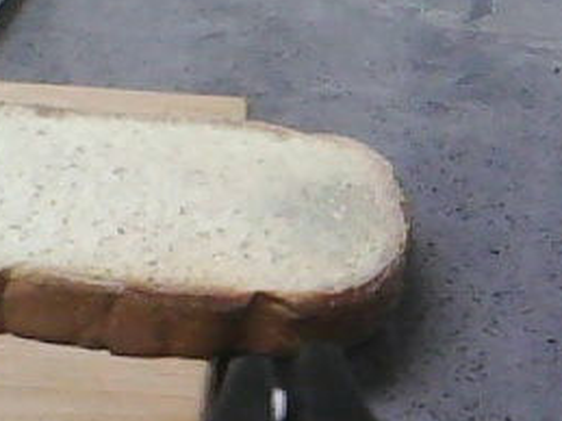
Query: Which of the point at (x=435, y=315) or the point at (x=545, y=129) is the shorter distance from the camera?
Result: the point at (x=435, y=315)
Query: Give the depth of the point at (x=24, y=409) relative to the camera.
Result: 236 mm
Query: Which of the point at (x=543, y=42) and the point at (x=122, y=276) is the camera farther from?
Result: the point at (x=543, y=42)
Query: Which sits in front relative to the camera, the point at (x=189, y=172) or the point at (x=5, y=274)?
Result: the point at (x=5, y=274)
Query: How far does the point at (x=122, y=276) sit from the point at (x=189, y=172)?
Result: 59 mm
